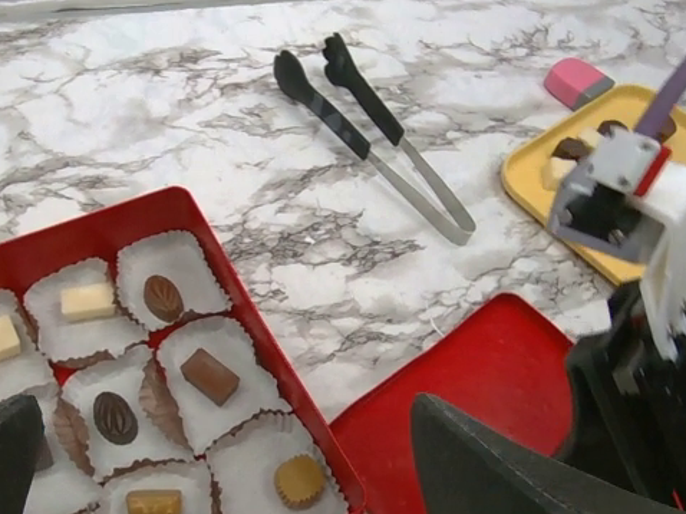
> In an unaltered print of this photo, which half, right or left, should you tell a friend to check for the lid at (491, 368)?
Right
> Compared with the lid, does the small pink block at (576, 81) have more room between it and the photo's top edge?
No
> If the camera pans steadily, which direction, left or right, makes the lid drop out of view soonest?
Left
